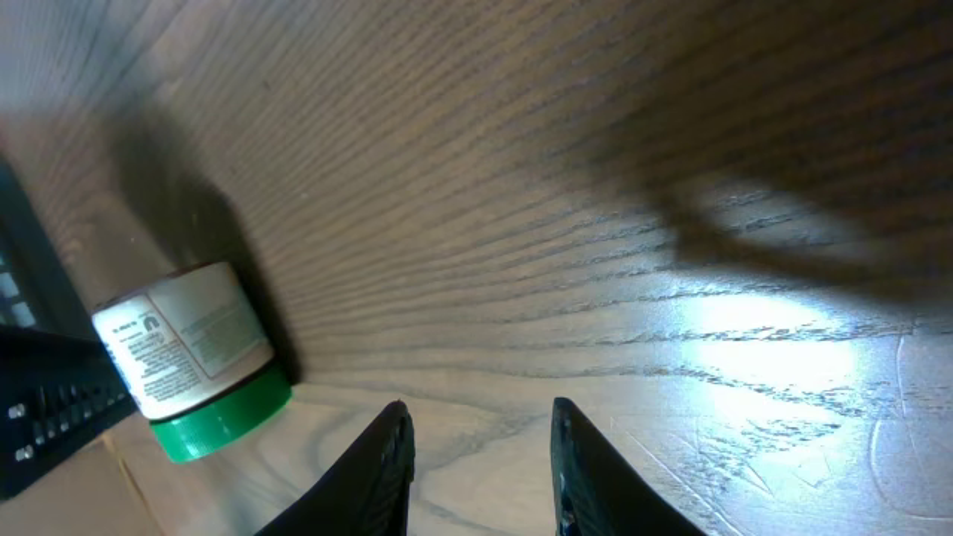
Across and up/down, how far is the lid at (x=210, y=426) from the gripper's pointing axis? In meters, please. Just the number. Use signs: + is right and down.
-0.126, 0.095

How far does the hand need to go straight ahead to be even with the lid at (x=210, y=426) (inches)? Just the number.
4.1

